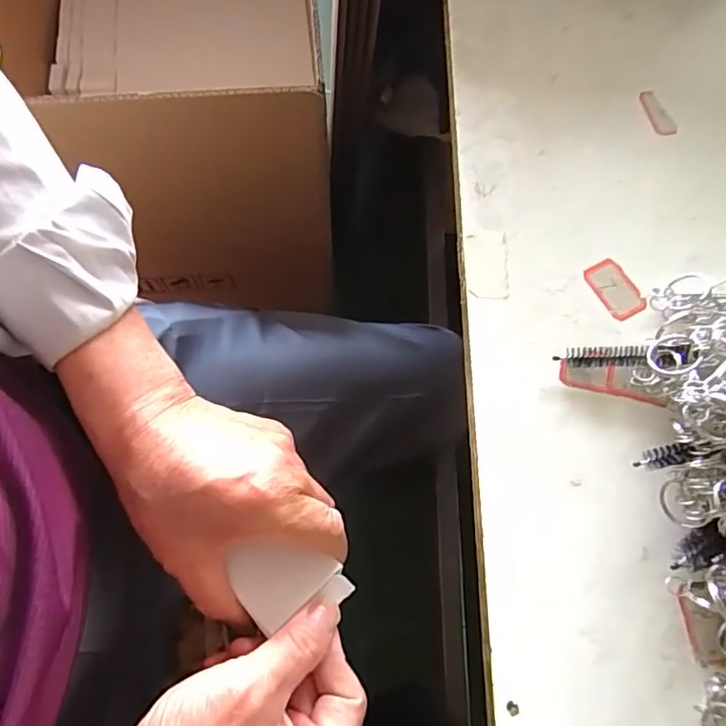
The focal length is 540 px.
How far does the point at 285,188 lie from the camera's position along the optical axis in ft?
1.846

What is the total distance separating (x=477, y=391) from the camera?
0.980 ft

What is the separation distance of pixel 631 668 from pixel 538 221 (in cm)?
24.1

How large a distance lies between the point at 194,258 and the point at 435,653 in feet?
1.851

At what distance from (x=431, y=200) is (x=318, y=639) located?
0.886 metres

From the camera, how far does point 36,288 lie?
0.271 m

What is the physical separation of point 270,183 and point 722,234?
0.400m

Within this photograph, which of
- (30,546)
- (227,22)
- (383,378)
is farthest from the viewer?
(227,22)

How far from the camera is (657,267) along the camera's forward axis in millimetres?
316

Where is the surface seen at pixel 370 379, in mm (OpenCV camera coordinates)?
(7, 13, 456)

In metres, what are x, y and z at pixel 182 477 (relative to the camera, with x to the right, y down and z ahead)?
(-0.089, 0.056, 0.269)

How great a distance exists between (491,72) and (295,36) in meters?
0.826

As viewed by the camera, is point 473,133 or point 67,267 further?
point 473,133

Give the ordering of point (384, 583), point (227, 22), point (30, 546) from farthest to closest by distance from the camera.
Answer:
1. point (227, 22)
2. point (384, 583)
3. point (30, 546)

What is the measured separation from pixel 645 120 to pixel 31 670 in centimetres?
44.9

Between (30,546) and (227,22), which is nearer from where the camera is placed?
(30,546)

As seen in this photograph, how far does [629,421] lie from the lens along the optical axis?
29.0 cm

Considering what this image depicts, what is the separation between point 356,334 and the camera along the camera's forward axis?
47.3 cm

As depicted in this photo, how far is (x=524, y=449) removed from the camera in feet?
0.940

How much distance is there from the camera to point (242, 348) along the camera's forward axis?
0.434m

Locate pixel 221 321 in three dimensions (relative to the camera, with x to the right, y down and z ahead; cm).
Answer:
(-11.5, -3.4, 43.9)

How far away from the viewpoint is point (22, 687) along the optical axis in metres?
0.222

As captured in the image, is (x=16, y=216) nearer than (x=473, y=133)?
Yes
